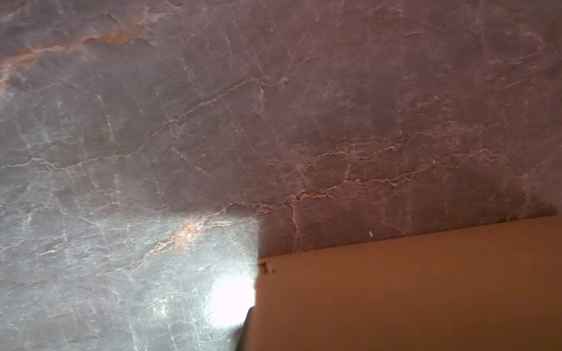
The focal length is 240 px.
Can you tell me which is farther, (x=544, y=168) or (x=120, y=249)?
(x=544, y=168)

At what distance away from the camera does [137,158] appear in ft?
0.407

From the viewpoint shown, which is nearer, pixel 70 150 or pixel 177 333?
pixel 70 150

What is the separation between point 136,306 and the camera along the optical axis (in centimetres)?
13.4

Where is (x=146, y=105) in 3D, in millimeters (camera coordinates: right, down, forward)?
(-69, -34, 122)

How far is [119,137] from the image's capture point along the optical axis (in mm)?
122

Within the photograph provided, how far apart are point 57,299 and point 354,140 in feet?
0.610

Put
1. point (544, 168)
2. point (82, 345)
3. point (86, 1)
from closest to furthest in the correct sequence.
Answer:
point (86, 1) < point (82, 345) < point (544, 168)

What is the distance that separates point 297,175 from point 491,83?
0.122 meters

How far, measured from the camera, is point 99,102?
0.118m

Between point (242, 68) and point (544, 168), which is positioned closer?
point (242, 68)

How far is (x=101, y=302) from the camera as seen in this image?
131mm

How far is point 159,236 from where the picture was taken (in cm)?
13.1

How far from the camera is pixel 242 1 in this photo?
0.401 ft

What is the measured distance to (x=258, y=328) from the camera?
84mm

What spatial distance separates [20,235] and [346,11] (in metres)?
0.205

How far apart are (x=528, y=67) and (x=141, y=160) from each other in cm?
22.4

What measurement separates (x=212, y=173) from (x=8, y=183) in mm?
103

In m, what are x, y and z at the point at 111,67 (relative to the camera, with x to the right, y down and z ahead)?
(-0.084, -0.050, 0.117)

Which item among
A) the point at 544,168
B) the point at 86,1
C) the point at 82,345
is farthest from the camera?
the point at 544,168

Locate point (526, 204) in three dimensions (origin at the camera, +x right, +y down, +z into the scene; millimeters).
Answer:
(155, 17, 164)

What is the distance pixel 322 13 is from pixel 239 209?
107 mm

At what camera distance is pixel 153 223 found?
0.426 ft
